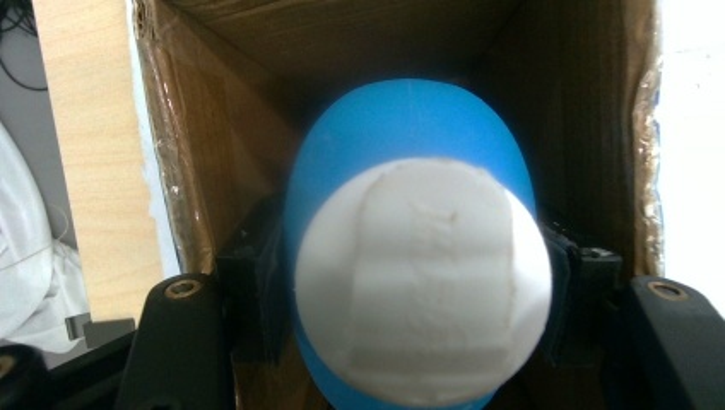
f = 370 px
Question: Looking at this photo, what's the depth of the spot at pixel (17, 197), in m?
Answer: Approximately 1.016 metres.

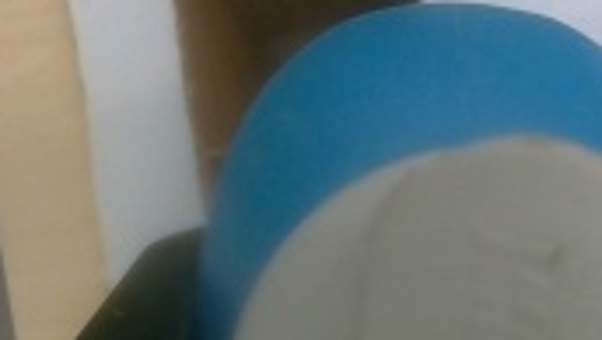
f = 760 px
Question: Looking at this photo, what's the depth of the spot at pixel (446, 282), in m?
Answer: Approximately 0.062 metres.

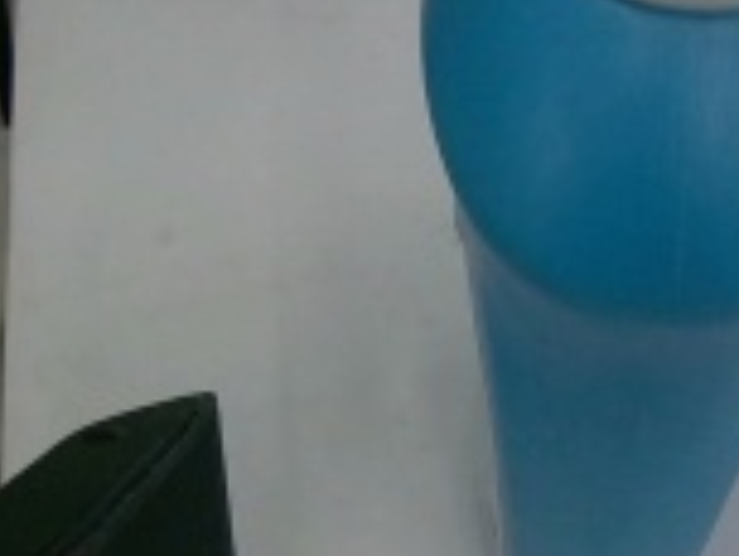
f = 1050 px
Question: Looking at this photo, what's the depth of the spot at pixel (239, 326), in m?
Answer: Approximately 0.285 metres.

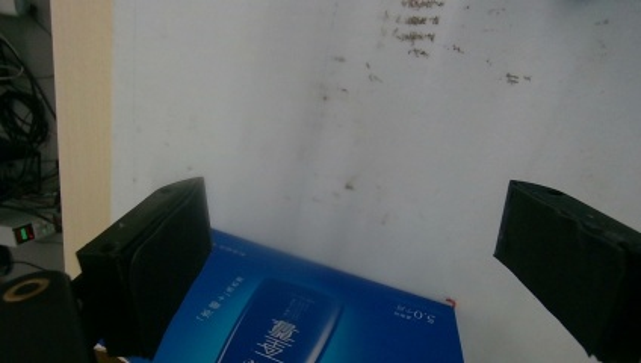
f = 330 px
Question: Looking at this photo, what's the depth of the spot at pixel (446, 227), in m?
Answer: Approximately 0.269 metres.

